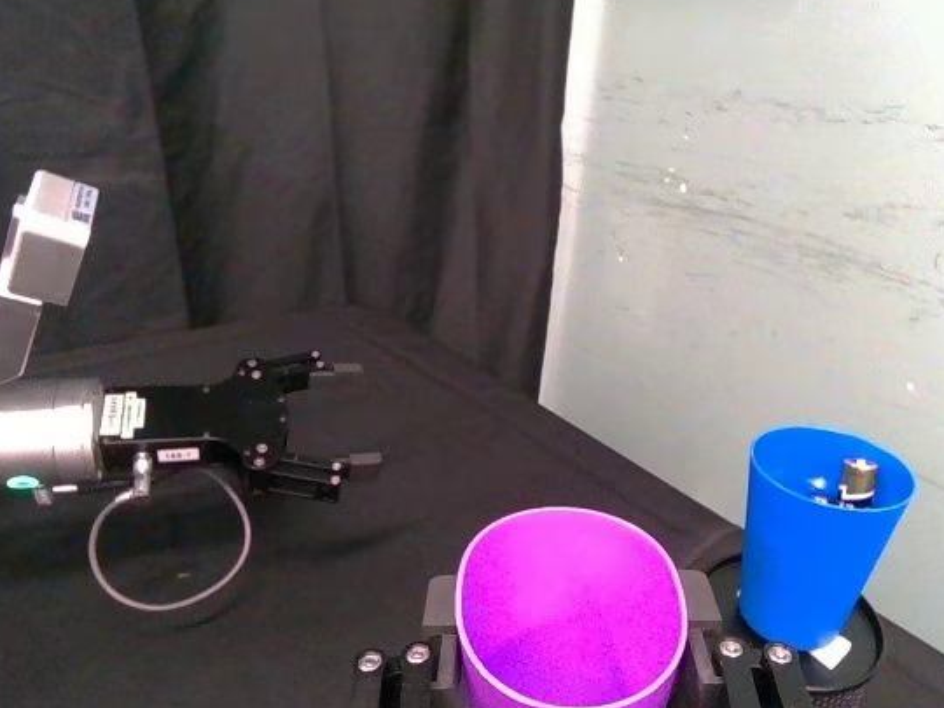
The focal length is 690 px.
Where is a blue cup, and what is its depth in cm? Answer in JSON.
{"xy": [810, 551], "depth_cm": 26.5}
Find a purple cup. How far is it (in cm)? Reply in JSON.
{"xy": [570, 595], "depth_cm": 16.9}
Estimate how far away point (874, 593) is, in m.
0.78
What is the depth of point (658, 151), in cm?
86.8
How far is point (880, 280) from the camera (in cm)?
69.5
